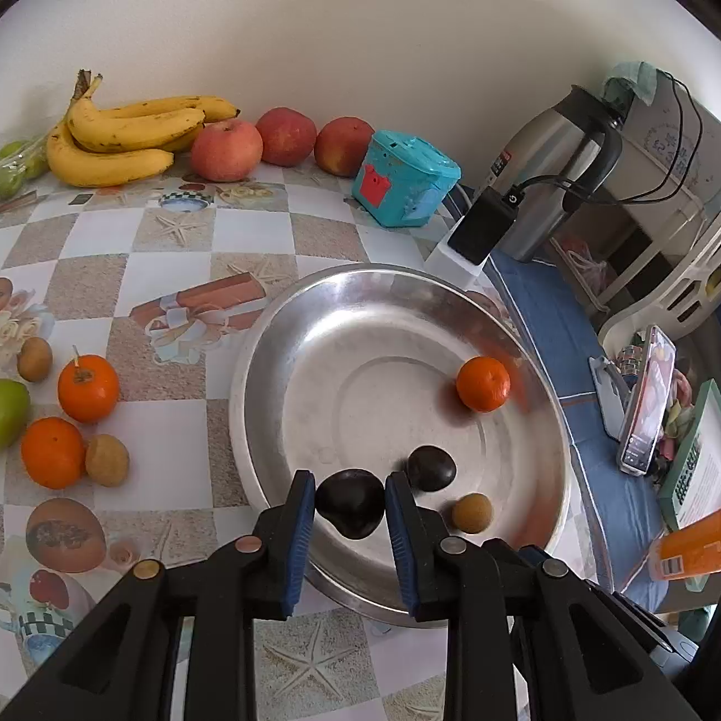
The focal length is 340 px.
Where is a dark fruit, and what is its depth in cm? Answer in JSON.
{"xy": [348, 497], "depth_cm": 11.4}
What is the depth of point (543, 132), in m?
0.28
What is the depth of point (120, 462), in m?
0.14
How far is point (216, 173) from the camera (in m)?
0.26
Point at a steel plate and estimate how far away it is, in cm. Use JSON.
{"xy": [348, 369], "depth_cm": 22.2}
